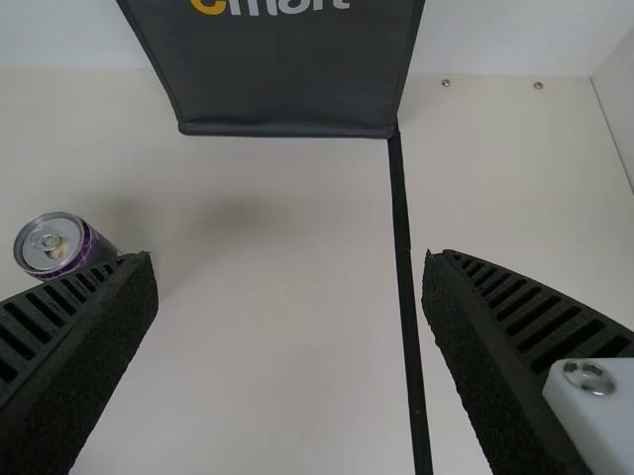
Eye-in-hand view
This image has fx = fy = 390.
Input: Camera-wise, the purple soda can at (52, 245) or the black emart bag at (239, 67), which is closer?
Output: The purple soda can.
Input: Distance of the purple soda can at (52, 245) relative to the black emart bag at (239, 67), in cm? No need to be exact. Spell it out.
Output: Twenty-seven centimetres.
